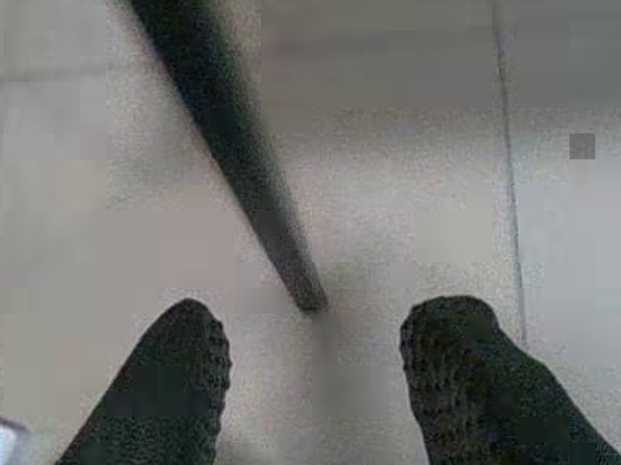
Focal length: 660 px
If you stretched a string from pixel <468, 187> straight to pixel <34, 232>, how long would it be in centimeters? about 44.9 centimetres
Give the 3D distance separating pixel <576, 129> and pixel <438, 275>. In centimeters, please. about 20.1 centimetres
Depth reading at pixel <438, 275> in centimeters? about 61.0 centimetres
